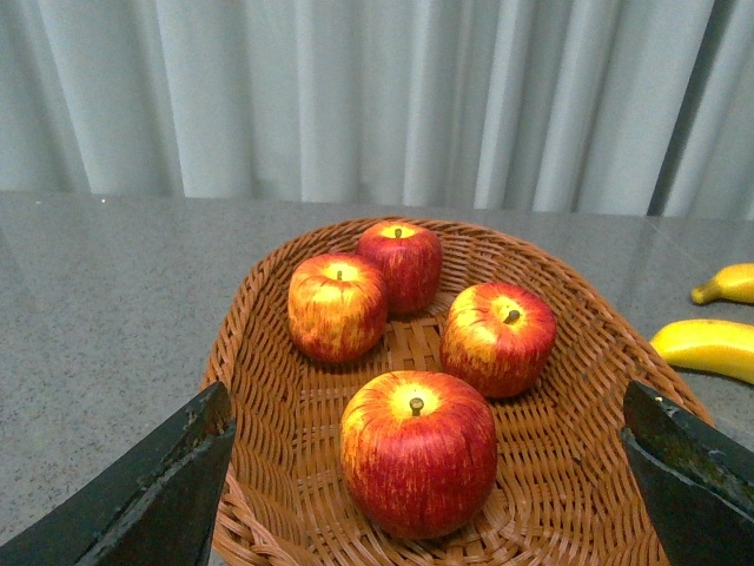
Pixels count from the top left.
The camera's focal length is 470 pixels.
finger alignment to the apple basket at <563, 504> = Right: 8.6 cm, down: 14.3 cm.
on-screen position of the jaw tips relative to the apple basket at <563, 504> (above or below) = Above.
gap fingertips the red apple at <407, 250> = 24.5 cm.
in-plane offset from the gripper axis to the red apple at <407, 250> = Right: 1.3 cm, down: 7.6 cm.
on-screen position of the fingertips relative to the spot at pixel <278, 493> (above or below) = Above.
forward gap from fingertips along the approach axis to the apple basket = 7.3 cm.
